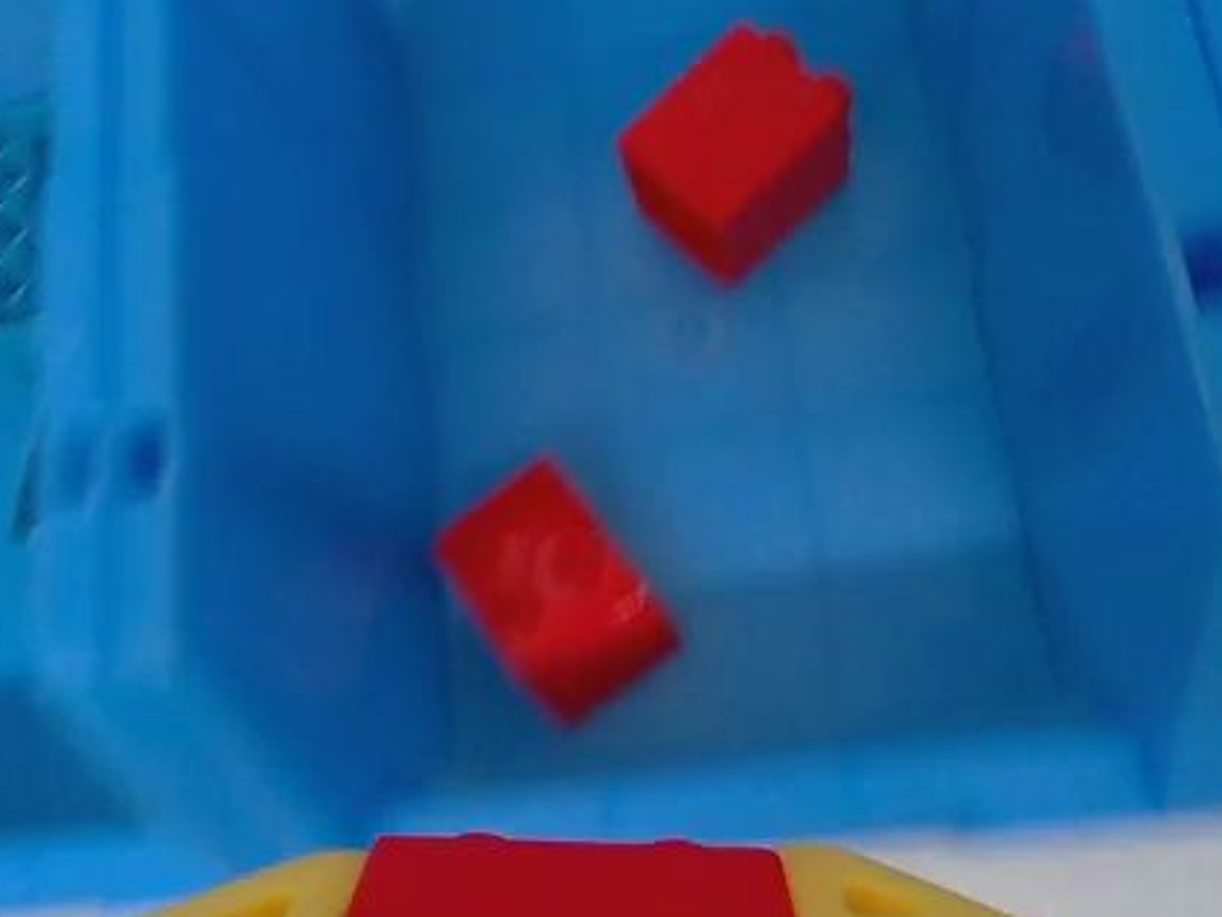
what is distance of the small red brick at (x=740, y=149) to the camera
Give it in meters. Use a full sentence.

Looking through the camera, the small red brick at (x=740, y=149) is about 0.237 m away.

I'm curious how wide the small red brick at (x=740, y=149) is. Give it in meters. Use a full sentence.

The small red brick at (x=740, y=149) is approximately 0.044 m in width.

